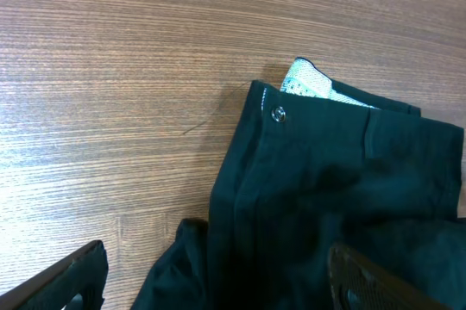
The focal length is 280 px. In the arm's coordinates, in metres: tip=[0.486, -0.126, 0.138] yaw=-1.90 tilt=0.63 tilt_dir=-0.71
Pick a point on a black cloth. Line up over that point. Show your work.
Black cloth: pixel (335, 172)
Where the gripper would land: (173, 215)
Gap right in the image: about 0.156 m
Gap up in the image: about 0.039 m
Image right, in the arm's axes = (cos(yaw), sin(yaw)) = (cos(-1.90), sin(-1.90)) = (-0.323, -0.946)
Image up, in the arm's axes = (-sin(yaw), cos(yaw)) = (0.946, -0.323)
Move = gap right * image right + gap up * image up = 0.156 * (-0.323, -0.946) + 0.039 * (0.946, -0.323) = (-0.013, -0.160) m
Goal = tip + move = (0.486, -0.126) + (-0.013, -0.160) = (0.473, -0.286) m
Length of the move = sqrt((-0.013)^2 + (-0.160)^2) = 0.161 m
Lined up before moving (within 0.02 m)? 0.161 >= 0.02, so no
